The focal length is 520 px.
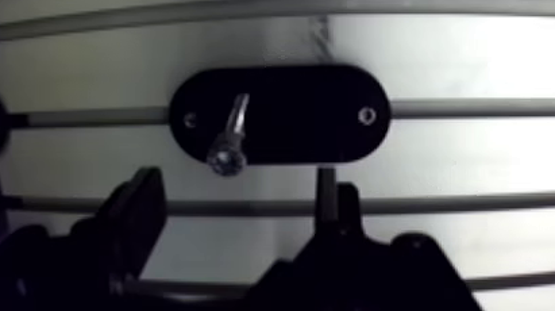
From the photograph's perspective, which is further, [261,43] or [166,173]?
[166,173]

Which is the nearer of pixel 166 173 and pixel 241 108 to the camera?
pixel 241 108

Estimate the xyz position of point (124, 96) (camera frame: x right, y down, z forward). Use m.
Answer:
(-0.078, -0.029, 0.255)

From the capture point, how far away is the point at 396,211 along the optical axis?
26.0 cm

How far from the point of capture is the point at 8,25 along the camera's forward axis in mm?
257

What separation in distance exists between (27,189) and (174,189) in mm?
96

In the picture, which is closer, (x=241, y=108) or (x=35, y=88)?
(x=241, y=108)

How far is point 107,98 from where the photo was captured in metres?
0.26

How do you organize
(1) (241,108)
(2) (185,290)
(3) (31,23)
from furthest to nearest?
(2) (185,290) → (3) (31,23) → (1) (241,108)

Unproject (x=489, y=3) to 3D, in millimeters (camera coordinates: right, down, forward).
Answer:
(100, -72, 224)

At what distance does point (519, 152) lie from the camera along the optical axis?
0.24 m

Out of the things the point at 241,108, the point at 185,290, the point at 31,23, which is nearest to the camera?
the point at 241,108

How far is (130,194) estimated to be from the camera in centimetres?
15.7

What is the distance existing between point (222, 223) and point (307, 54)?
0.10 m

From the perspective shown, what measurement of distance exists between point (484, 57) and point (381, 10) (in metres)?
0.05

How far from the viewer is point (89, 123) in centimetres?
26.8

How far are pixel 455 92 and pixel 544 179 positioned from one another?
0.225 feet

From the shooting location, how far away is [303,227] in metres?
0.27

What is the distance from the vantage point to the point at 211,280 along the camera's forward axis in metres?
0.28

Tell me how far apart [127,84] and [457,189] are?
6.84 inches

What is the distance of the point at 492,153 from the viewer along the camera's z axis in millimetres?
241

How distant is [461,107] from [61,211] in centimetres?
22.8

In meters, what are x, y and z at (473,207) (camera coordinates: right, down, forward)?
(0.101, 0.028, 0.255)
